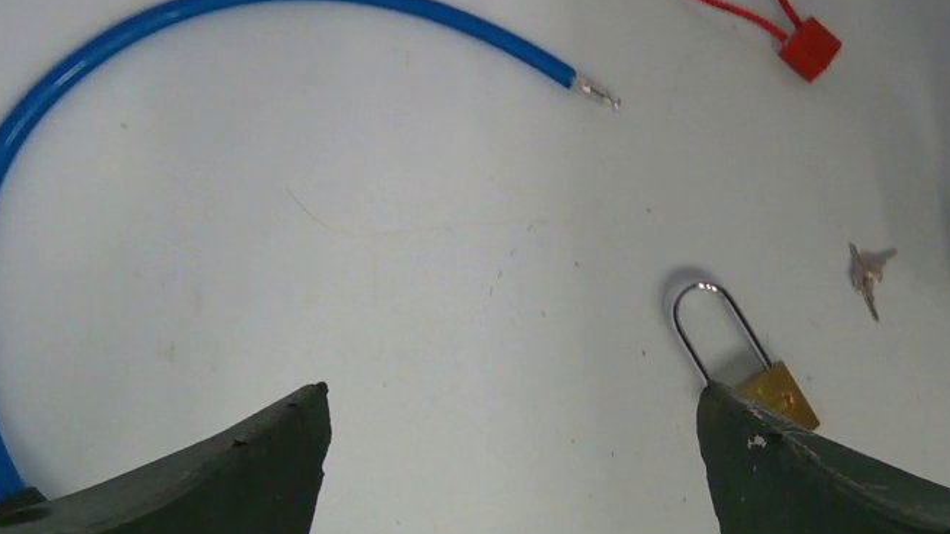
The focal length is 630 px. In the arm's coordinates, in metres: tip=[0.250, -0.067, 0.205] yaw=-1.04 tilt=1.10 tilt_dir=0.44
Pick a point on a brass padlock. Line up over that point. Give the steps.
Brass padlock: at (773, 389)
Spot straight below the gripper: (449, 433)
Offset right in the image ≈ 0.188 m
Offset up in the image ≈ 0.026 m
Image right, in the arm's axes = (cos(yaw), sin(yaw)) = (cos(-1.04), sin(-1.04)) = (0.506, -0.862)
Image up, in the arm's axes = (-sin(yaw), cos(yaw)) = (0.862, 0.506)
Move = offset right × image right + offset up × image up = 0.188 × (0.506, -0.862) + 0.026 × (0.862, 0.506) = (0.118, -0.149) m
Target = tip + move = (0.250, -0.067) + (0.118, -0.149) = (0.368, -0.216) m
Distance to move = √(0.118² + (-0.149)²) = 0.190 m
Already lined up (within 0.02 m)? 0.190 ≥ 0.02, so no
